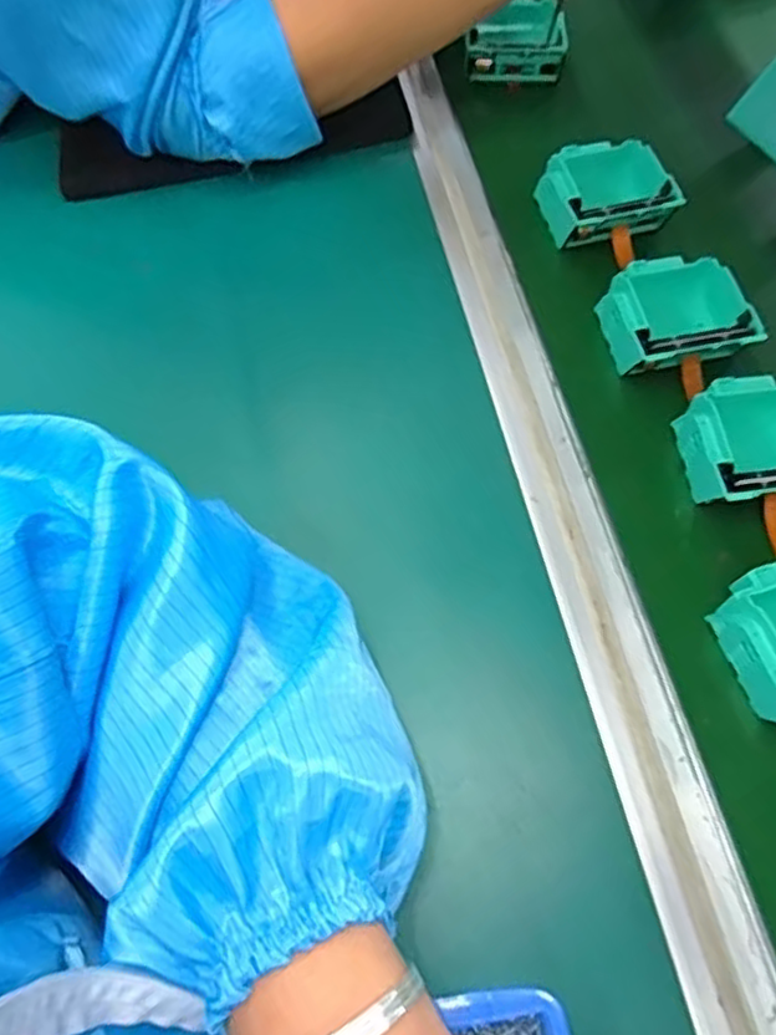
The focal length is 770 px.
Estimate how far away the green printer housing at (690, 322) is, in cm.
46.6
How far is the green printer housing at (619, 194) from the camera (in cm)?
51.7
